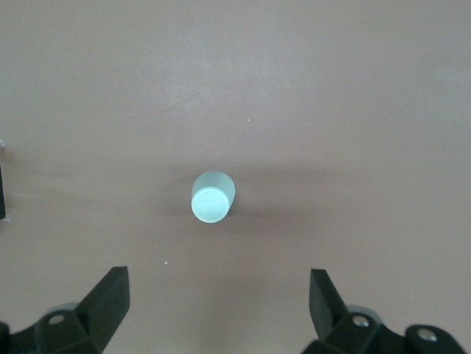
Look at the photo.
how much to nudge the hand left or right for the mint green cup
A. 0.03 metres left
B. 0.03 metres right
A
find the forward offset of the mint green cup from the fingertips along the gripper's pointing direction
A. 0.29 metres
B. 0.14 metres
A
